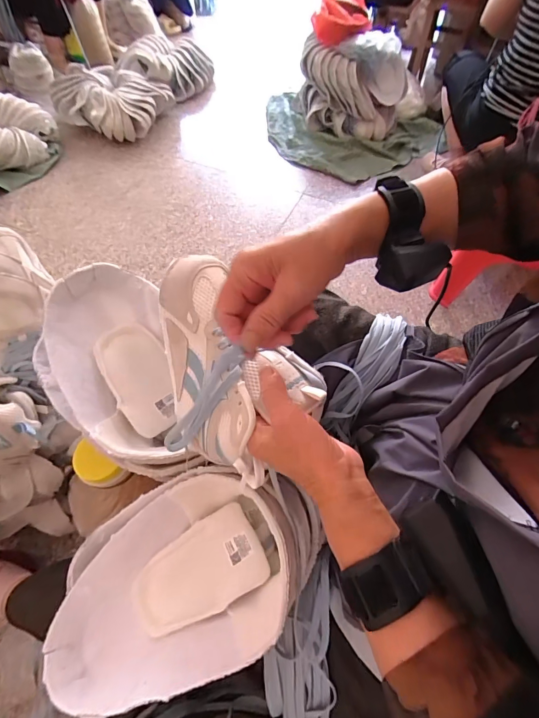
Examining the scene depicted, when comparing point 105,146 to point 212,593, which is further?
point 105,146

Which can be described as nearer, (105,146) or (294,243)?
(294,243)

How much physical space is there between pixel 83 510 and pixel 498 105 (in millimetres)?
1376

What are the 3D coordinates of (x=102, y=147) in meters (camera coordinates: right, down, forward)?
(-0.688, -0.892, 1.468)

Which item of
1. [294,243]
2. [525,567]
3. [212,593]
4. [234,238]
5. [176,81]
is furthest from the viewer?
[176,81]

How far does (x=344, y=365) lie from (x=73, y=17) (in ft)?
7.36

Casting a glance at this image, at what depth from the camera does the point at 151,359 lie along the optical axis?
0.41m

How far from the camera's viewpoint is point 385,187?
26.8cm

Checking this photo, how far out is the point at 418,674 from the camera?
20.6 cm

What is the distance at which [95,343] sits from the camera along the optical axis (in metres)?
0.39

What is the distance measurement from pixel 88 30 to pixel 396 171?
1.72 metres

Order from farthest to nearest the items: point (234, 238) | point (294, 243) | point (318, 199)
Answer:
point (318, 199) > point (234, 238) > point (294, 243)

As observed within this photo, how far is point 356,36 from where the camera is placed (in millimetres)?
1236

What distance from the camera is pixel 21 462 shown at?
53.2 centimetres

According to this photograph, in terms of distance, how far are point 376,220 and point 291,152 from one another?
1.36m

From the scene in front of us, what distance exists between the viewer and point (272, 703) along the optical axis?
0.39 m

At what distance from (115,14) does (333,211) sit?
192.2 cm

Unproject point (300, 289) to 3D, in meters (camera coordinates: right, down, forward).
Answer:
(0.024, -0.053, 0.255)

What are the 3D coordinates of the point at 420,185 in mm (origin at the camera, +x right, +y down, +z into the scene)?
(135, -156, 288)

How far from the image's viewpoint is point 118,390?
387 millimetres

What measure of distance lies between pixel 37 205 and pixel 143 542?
4.349 feet

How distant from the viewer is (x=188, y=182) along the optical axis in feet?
4.29

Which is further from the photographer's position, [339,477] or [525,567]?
[339,477]
